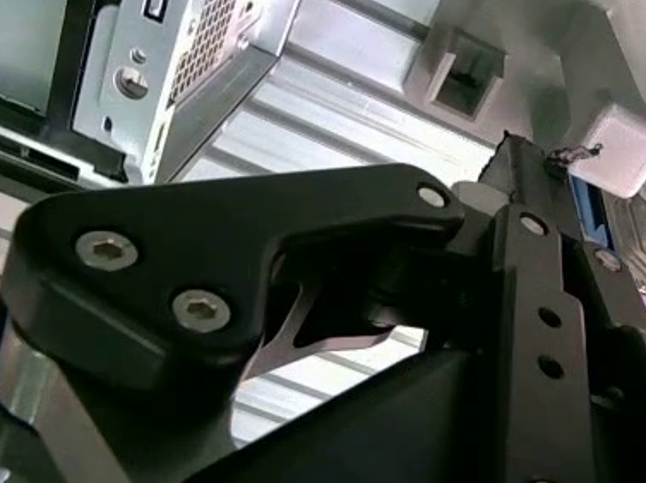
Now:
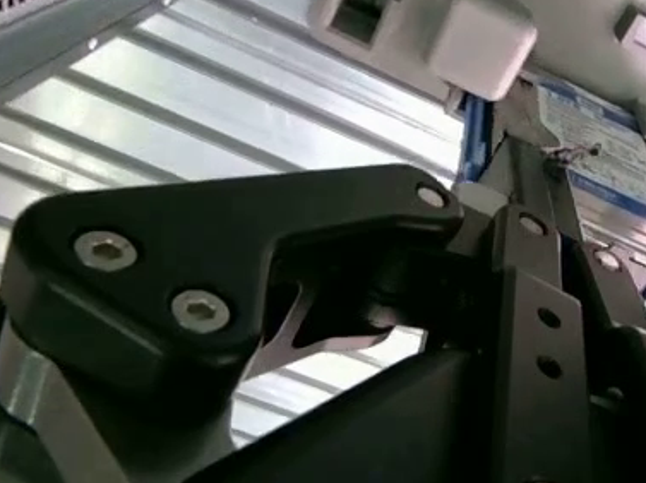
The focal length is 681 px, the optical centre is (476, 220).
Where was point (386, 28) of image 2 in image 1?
[487, 101]
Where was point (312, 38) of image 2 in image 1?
[405, 102]
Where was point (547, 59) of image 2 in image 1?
hidden
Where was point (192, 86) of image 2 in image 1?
[286, 145]
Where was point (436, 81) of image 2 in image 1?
hidden
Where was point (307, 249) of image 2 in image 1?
on the gripper
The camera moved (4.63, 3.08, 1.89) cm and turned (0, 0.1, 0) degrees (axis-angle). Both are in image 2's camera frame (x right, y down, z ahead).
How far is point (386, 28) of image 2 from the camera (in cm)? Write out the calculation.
Same point in image 1: (487, 101)
Lens distortion: small
With the camera's turn undone = (487, 101) rotated by (0, -0.1, 0) degrees = (486, 101)
Parallax in x = 486 - 386 = 100 px
Pixels from centre = 486 - 476 = 10 px
Depth = (focal length * move right - pixels from centre * move ahead) / parallax = (681 * 4.63 - 10 * 1.89) / 100 = (3153.03 - 18.9) / 100 = 3134.13 / 100 = 31.3 cm
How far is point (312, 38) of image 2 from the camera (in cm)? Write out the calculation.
Same point in image 1: (405, 102)
Lens distortion: small
With the camera's turn undone = (405, 102) rotated by (0, -0.1, 0) degrees = (404, 102)
Parallax in x = 404 - 312 = 92 px
Pixels from centre = 404 - 476 = -72 px
Depth = (focal length * move right - pixels from centre * move ahead) / parallax = (681 * 4.63 - (-72) * 1.89) / 92 = (3153.03 - (-136.08)) / 92 = 3289.11 / 92 = 35.8 cm
